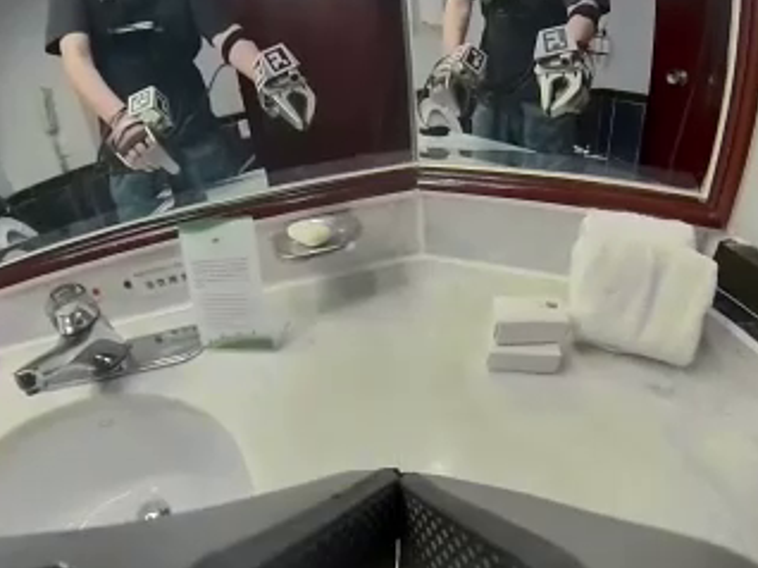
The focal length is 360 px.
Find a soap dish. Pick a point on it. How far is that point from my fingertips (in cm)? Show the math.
Where the fingertips would meet: at (373, 456), depth ≈ 10.7 cm
Soap dish: at (342, 225), depth ≈ 42.7 cm
Ahead = object depth − fingertip depth = 42.7 − 10.7 = 32.0 cm
Right of the fingertips ≈ -5.8 cm
Down from the fingertips ≈ -12.9 cm
Distance = √(ahead² + right² + down²) = √(32.0² + (-5.8)² + (-12.9)²) = 35.0 cm
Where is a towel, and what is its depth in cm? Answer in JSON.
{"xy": [640, 278], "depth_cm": 30.4}
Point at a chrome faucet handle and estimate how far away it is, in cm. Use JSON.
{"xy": [72, 306], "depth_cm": 31.6}
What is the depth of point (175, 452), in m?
0.385
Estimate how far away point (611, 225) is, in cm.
33.5
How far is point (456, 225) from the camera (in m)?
0.475
